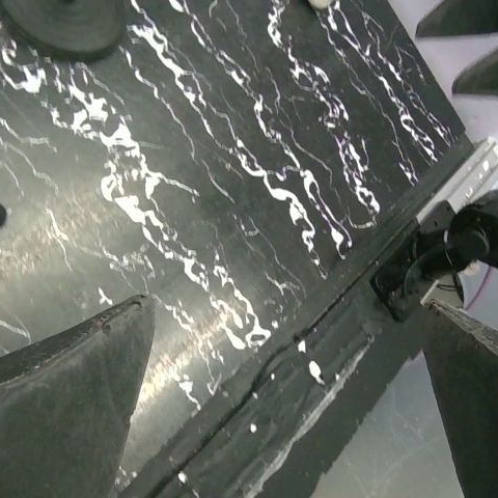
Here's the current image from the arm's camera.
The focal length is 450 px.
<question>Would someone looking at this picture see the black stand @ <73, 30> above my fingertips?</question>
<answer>Yes.</answer>
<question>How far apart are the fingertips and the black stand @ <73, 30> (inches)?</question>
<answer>About 15 inches.</answer>
